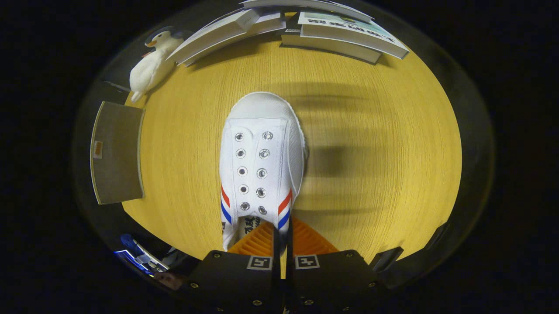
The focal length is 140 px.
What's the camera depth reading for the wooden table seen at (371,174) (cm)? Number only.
16.3
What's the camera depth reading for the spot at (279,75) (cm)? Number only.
17.2
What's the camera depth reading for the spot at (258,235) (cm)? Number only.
10.7
